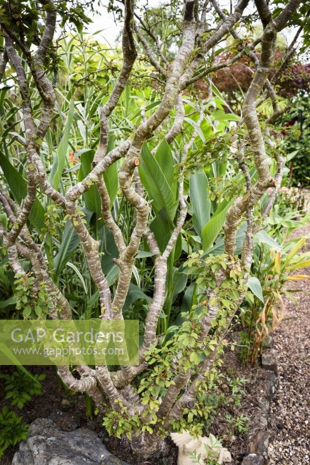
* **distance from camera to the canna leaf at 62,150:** 7.1 feet
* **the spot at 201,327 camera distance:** 6.7 feet
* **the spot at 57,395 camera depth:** 8.5 feet
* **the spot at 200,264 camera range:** 6.5 feet
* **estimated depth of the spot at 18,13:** 5.9 feet
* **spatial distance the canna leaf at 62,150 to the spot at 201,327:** 3.2 feet
